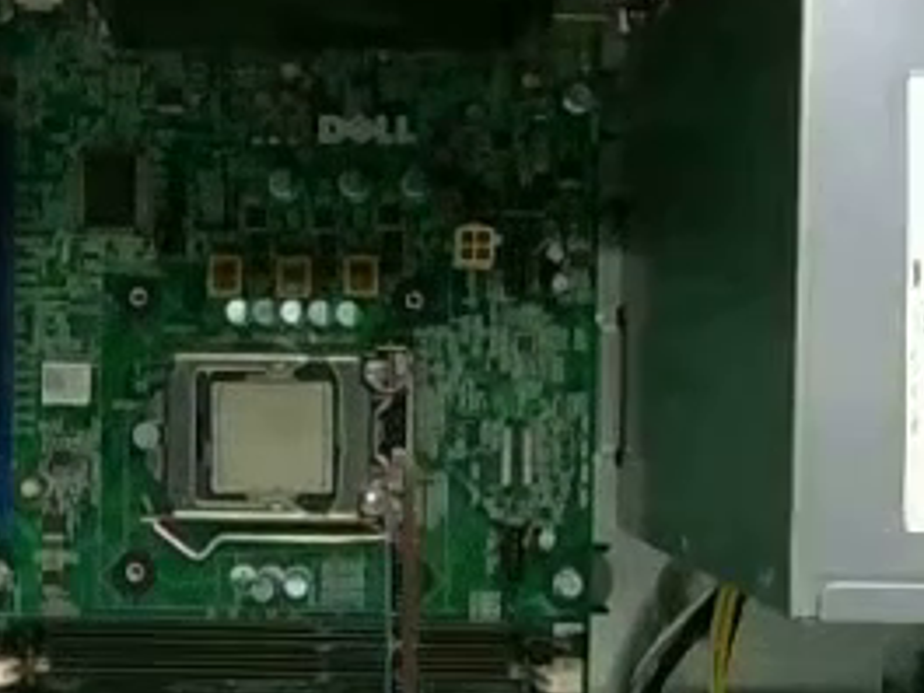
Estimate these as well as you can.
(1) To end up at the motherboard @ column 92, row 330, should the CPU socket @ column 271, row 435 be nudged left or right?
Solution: left
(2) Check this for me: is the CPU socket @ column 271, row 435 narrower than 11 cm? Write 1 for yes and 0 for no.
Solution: 1
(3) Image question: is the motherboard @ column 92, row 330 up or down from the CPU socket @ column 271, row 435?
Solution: up
